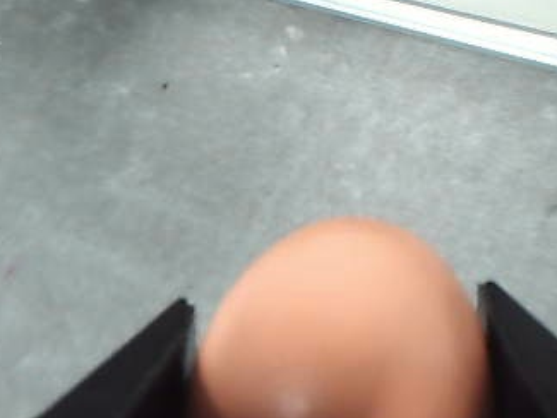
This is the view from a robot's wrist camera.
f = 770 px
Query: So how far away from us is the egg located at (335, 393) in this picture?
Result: The camera is 9.6 centimeters from the egg located at (335, 393).
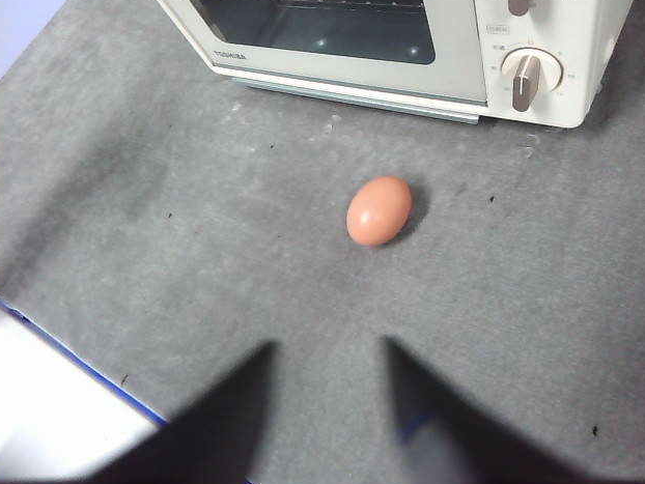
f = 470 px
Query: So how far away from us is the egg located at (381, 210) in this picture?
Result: The camera is 33.8 centimeters from the egg located at (381, 210).
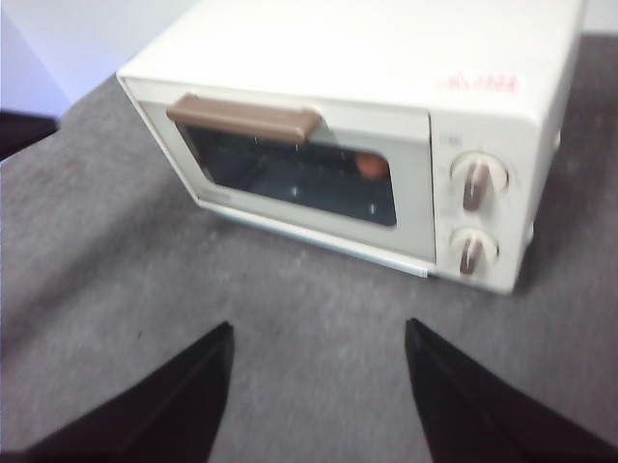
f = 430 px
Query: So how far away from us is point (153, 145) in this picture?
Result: The camera is 68.1 centimeters from point (153, 145).
